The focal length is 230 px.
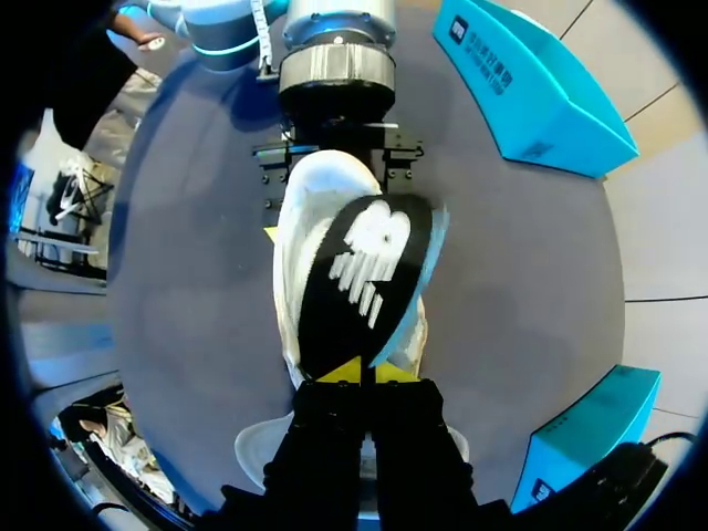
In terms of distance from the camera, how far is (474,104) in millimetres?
264

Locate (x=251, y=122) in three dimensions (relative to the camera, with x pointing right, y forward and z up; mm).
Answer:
(-157, 234, 200)

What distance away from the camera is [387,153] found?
0.16m

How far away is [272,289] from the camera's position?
8.61 inches

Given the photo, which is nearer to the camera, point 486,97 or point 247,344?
point 247,344

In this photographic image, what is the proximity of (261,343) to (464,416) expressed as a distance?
24.3cm

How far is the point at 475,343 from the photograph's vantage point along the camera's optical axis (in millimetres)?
230

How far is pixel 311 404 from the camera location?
0.242ft

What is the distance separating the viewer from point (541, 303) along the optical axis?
242 millimetres

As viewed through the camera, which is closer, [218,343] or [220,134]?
[218,343]

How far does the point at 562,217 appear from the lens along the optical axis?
0.849 ft

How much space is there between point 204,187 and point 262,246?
123 millimetres

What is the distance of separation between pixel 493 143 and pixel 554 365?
1.085 feet

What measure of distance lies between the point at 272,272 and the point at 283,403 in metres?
0.14

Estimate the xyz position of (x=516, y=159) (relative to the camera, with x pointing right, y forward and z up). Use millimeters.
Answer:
(206, 252, 158)

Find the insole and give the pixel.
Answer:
(360,278)

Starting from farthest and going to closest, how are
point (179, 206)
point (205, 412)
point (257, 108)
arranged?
point (257, 108), point (179, 206), point (205, 412)

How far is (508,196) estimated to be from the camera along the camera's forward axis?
9.88 inches
